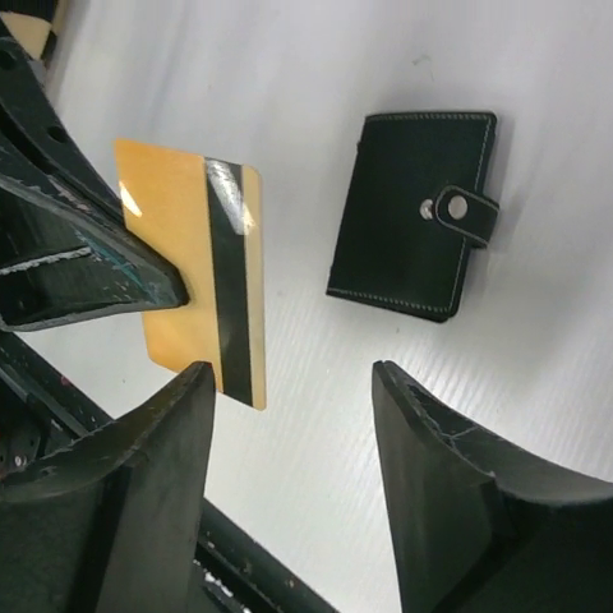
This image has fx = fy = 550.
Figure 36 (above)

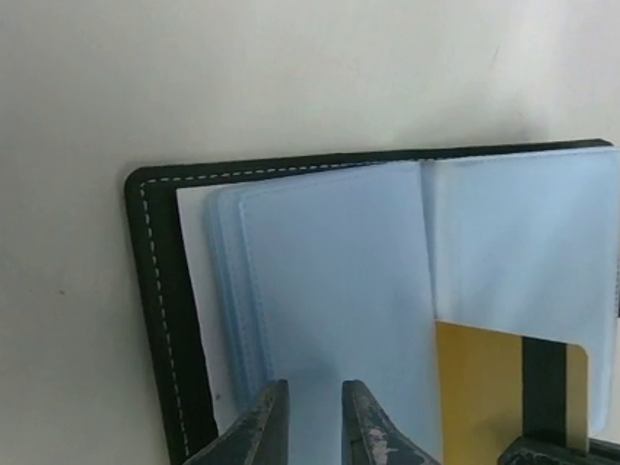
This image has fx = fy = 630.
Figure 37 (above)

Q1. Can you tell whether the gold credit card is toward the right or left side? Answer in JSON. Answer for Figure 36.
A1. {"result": "left"}

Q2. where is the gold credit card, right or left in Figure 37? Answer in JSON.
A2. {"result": "right"}

